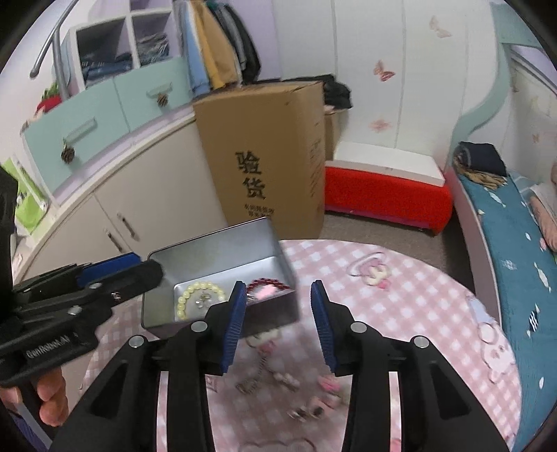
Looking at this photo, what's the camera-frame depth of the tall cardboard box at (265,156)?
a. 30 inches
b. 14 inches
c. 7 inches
a.
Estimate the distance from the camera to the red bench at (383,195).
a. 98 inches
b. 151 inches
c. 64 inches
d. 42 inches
d.
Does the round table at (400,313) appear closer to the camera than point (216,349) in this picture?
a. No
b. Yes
a.
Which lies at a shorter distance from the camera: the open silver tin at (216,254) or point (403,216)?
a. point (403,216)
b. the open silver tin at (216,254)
b.
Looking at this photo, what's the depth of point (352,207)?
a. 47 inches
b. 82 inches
a.
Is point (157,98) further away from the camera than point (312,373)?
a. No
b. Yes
b.
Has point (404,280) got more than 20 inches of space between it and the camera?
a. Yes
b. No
b.
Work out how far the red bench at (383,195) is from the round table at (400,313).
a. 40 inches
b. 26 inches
a.
